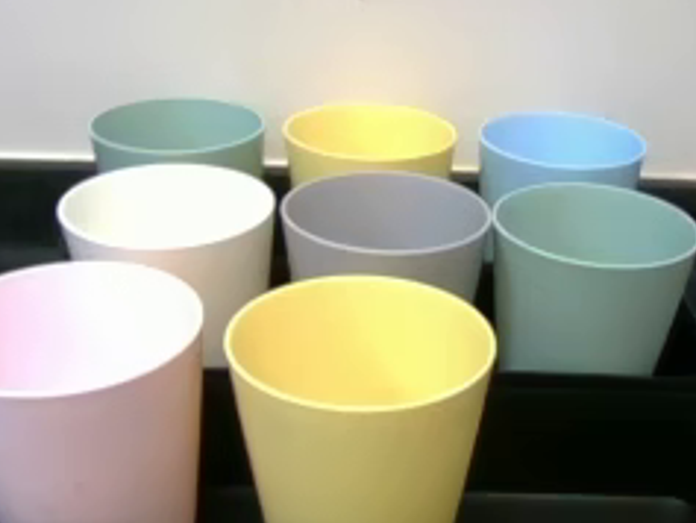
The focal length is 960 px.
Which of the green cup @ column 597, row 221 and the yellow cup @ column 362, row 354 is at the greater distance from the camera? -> the green cup
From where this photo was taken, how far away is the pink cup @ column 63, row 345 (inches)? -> 11.7 inches
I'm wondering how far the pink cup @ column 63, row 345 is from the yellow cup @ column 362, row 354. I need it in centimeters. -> 9.4 centimeters
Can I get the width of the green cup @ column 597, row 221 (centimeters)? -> 6.6 centimeters
